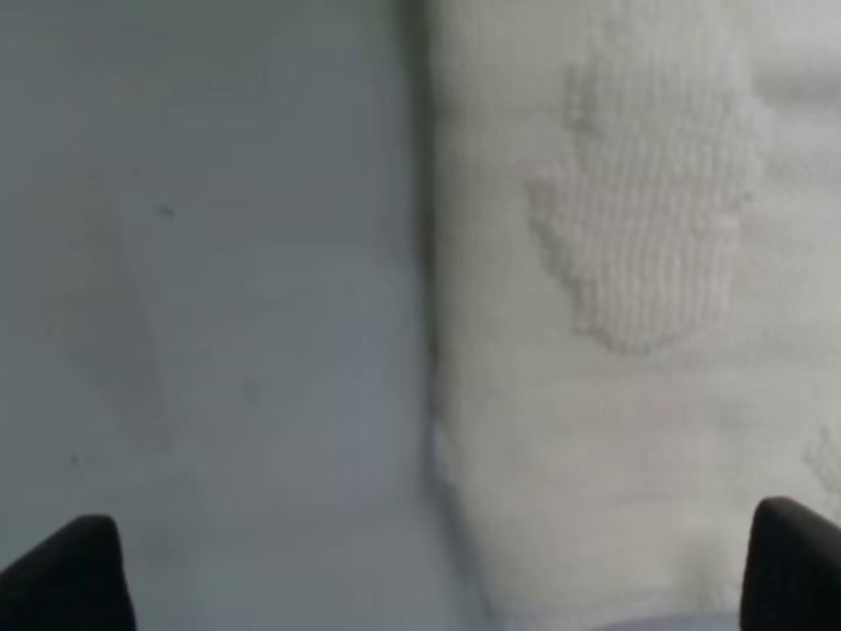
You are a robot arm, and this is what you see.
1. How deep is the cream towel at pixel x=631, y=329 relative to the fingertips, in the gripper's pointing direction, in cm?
Estimated 1.1 cm.
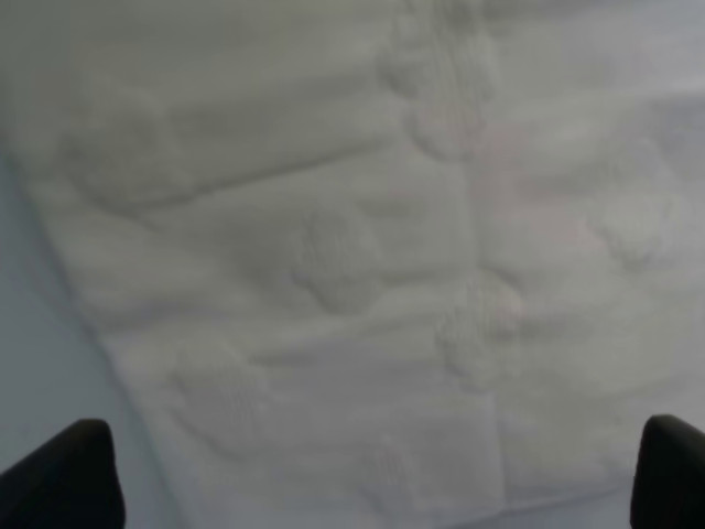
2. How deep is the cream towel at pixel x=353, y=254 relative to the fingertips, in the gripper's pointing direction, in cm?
Estimated 8.3 cm.
